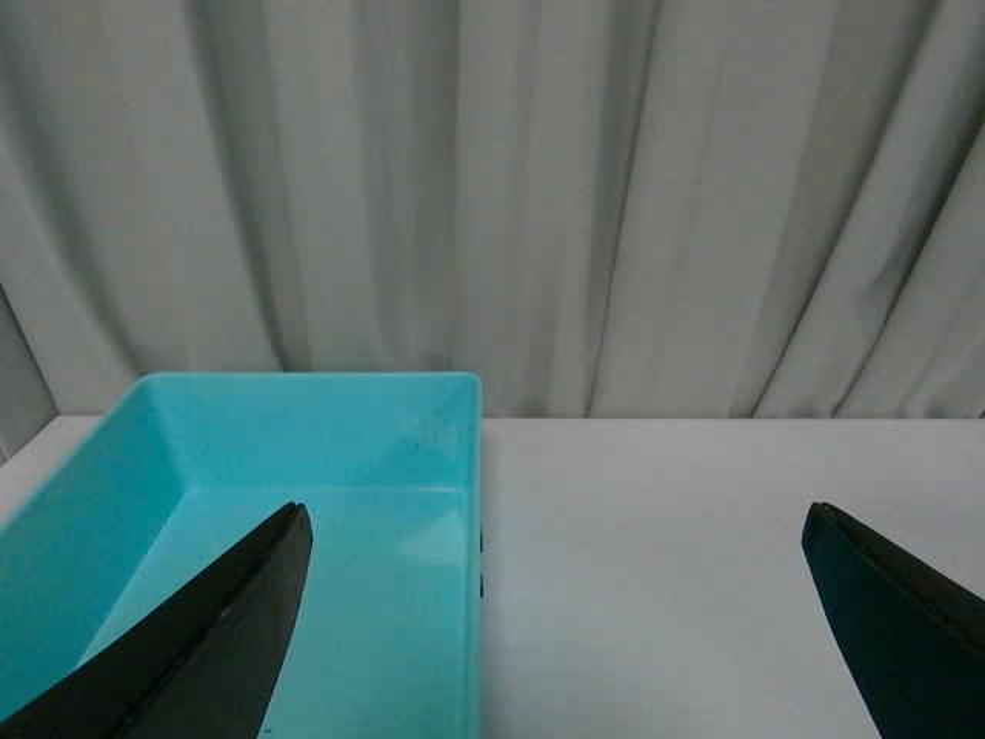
What's the lateral misalignment of the smooth turquoise bin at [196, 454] relative to the jaws?
Answer:
0.233 m left
What forward distance along the tool axis separates the fingertips from the smooth turquoise bin?
Answer:
0.296 m
